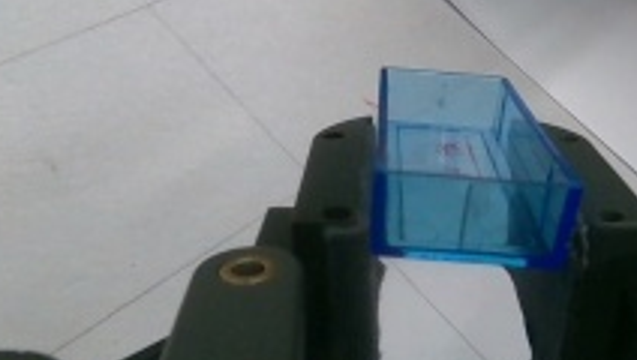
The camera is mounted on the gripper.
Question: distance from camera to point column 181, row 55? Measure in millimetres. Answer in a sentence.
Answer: I'd say 238 mm.

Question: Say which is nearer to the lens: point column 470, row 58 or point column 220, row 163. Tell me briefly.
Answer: Point column 220, row 163, I think.

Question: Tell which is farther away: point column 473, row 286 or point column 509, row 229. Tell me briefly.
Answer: Point column 473, row 286, by depth.

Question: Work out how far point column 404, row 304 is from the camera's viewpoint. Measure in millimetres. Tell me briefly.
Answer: Roughly 197 mm from the viewpoint.

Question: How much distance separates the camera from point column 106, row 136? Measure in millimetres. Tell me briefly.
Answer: Close to 215 mm.

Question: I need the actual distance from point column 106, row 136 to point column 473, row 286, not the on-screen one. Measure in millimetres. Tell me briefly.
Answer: Roughly 125 mm in a straight line.

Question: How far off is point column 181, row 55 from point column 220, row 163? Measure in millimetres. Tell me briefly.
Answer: About 47 mm apart.

